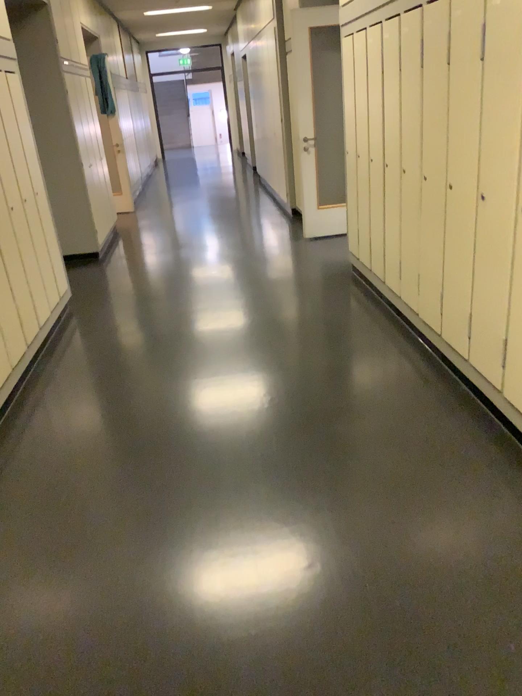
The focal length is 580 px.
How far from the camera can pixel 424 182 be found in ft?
9.80

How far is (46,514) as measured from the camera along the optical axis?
91.2 inches

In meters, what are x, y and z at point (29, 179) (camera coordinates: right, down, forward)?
(-1.50, -1.05, 3.79)

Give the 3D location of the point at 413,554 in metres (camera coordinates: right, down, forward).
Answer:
(0.51, 0.71, 1.93)

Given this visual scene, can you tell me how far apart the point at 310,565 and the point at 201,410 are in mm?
1193

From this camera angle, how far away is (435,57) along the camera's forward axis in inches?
103

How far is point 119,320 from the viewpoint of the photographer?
429 centimetres

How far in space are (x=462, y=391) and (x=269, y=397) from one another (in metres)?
0.96

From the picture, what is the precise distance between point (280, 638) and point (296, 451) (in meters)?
0.95

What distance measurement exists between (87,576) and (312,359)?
1.81 metres

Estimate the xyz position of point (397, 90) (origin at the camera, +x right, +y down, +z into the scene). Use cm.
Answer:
(75, -138, 318)

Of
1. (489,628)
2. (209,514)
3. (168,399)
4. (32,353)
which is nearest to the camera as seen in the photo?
(489,628)

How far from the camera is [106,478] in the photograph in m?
2.50

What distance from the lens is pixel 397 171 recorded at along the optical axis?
3402 millimetres

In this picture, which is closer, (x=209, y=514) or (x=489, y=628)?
(x=489, y=628)

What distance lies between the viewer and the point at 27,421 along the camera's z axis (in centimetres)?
303

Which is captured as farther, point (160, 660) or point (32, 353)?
point (32, 353)

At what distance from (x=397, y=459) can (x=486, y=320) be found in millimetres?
710

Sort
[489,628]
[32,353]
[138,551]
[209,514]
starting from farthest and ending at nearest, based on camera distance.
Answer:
[32,353] > [209,514] > [138,551] > [489,628]

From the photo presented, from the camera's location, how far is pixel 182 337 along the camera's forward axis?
3.88 m

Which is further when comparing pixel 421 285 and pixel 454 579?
pixel 421 285

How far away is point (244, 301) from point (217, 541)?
2538 millimetres

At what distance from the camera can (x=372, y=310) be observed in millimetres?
4023
